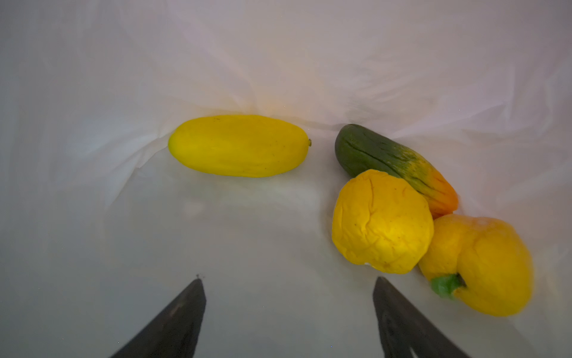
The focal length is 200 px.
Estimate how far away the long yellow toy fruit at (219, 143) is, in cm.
17.6
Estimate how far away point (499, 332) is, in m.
0.168
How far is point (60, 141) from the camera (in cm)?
19.8
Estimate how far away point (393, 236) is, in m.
0.133
